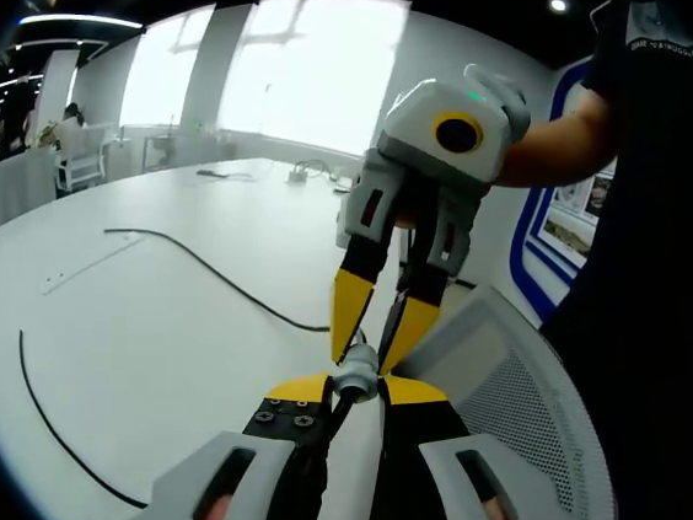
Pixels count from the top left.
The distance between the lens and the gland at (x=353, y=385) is 110 mm.
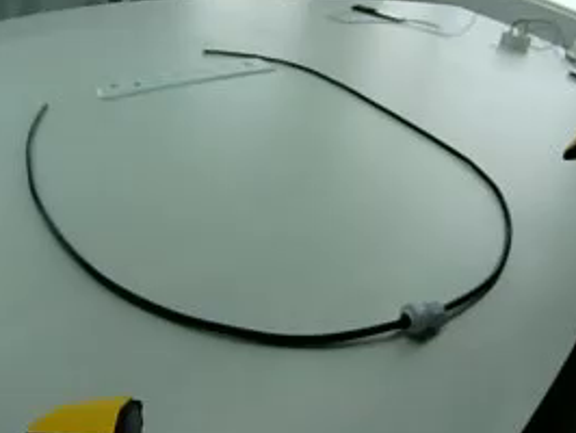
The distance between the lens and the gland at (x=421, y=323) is 296 mm.
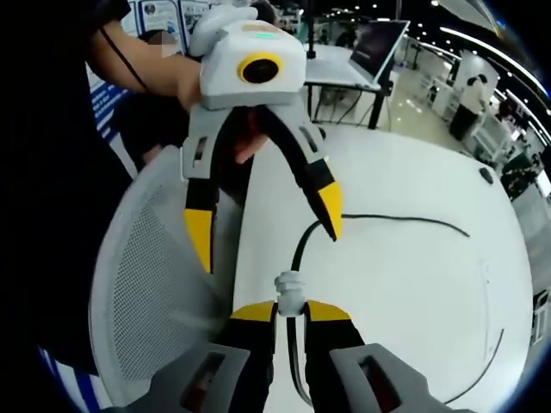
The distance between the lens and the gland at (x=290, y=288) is 115 mm.
